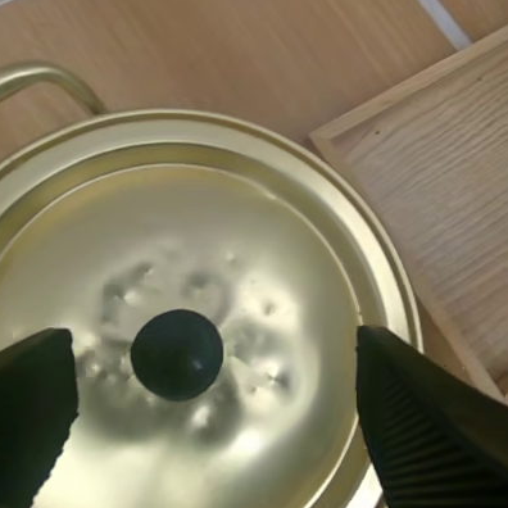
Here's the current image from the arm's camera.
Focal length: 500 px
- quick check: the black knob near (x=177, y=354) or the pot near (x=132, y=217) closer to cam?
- the black knob
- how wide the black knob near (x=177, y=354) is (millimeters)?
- 25 millimeters
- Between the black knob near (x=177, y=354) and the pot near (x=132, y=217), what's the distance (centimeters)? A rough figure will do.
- 6 centimeters
